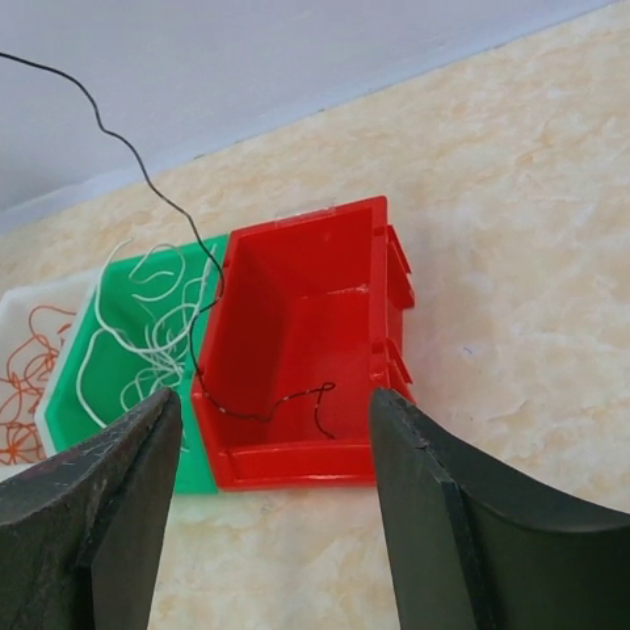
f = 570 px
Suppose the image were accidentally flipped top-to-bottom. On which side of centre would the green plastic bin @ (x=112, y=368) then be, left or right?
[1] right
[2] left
[2] left
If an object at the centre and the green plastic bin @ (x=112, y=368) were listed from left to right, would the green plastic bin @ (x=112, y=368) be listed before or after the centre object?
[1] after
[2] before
[2] before
